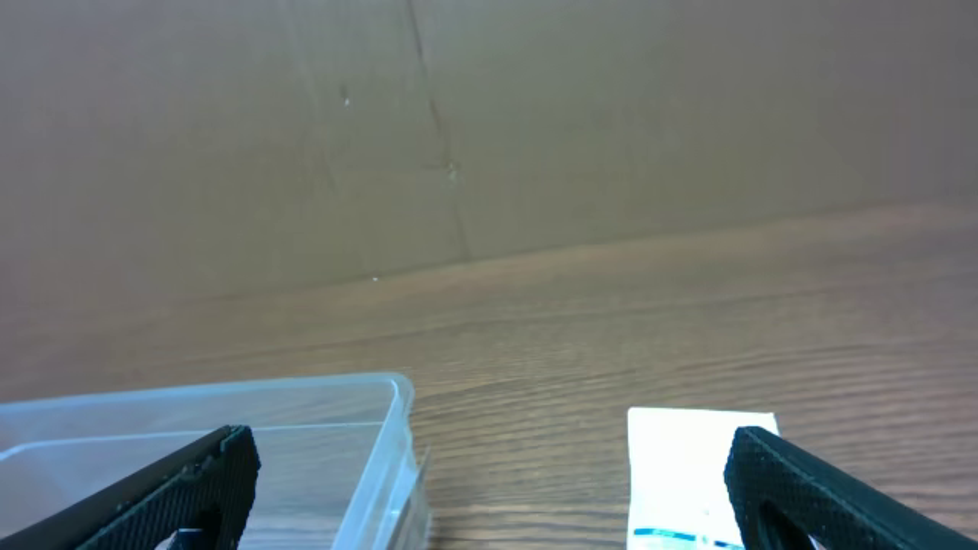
- the container at pixel column 327, row 420 lateral offset from jaws (cm; count left as positive): 9.7
- jaw tips to the container at pixel column 327, row 420 forward along the gripper's axis (cm): 16.5
